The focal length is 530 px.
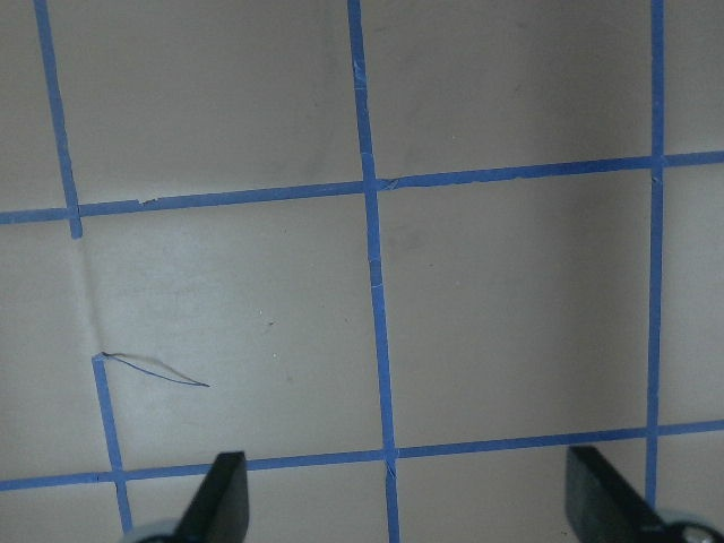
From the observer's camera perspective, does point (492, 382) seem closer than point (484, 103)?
No

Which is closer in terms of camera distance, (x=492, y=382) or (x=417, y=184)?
(x=417, y=184)

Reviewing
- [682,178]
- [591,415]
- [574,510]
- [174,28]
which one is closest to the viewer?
[574,510]

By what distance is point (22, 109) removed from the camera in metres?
0.42

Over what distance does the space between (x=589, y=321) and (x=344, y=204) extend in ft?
0.77

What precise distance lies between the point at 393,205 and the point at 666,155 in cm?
22.8

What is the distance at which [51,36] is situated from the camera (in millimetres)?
407

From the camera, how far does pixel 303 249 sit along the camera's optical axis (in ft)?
1.45

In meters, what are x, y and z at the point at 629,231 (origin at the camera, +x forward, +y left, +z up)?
(0.442, -0.223, 0.034)

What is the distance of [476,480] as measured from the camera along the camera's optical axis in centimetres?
48.0

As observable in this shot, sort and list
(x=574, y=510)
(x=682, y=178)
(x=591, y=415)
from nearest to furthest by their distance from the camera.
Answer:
(x=574, y=510), (x=682, y=178), (x=591, y=415)

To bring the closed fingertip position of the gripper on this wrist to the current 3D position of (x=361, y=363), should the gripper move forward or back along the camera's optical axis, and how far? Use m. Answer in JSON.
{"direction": "forward", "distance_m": 0.299}

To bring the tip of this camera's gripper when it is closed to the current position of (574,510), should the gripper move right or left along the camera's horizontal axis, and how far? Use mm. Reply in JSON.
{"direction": "right", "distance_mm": 44}

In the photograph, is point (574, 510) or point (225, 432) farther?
point (225, 432)

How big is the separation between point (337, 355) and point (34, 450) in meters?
0.29

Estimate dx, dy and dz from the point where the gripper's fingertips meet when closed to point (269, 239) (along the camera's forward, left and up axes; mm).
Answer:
(278, 91, 85)

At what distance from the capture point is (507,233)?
44.1 centimetres

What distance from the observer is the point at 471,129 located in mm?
425

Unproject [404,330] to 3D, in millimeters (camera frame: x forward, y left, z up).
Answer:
(454, -35, -51)

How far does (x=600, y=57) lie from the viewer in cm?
41.7

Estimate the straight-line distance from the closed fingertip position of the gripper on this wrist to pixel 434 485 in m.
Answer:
0.35

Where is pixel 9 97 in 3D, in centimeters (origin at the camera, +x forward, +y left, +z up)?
(41.5, 28.2, 13.8)

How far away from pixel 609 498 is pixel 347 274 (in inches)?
13.27

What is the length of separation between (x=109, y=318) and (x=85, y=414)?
0.302 feet

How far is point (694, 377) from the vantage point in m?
0.47

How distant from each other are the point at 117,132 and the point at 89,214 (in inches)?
2.78

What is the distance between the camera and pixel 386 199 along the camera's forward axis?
0.43 metres
